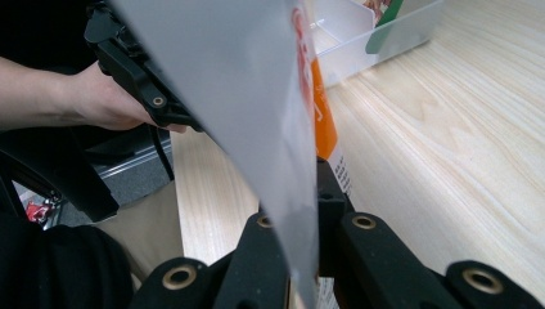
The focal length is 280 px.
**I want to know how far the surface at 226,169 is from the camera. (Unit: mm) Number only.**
273

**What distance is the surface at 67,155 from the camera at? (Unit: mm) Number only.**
433

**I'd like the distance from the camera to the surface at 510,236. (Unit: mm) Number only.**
180

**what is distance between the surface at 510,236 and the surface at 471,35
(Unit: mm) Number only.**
232

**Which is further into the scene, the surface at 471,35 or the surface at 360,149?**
surface at 471,35

